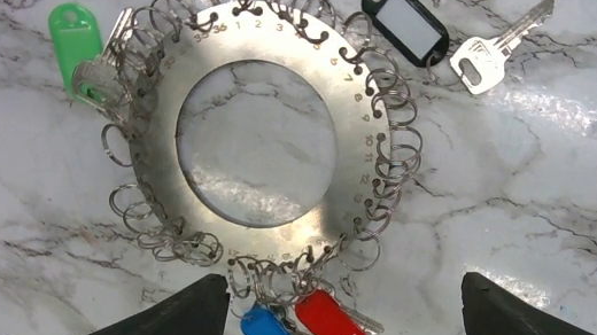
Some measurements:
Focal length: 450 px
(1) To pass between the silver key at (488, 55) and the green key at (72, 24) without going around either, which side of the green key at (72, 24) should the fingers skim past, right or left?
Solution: right
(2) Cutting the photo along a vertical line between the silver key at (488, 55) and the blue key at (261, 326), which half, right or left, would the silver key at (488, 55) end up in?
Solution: right
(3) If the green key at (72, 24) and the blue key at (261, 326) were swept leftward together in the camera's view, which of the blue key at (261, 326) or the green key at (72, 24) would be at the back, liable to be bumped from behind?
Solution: the blue key
